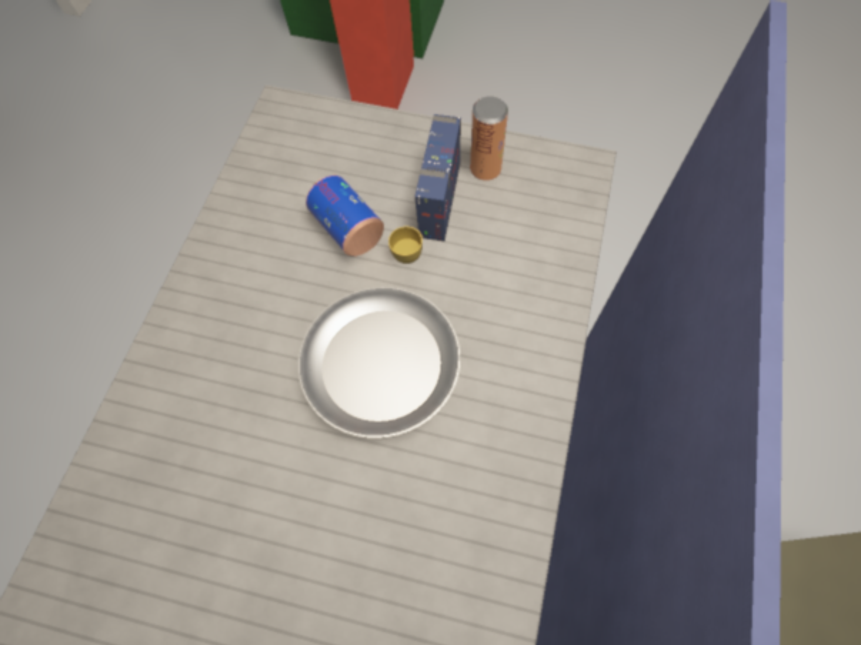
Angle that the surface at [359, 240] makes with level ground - 89°
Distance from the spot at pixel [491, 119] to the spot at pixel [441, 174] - 11 cm
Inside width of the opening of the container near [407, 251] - 5 cm
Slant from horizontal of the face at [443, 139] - 0°
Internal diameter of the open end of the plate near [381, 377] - 22 cm
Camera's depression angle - 65°
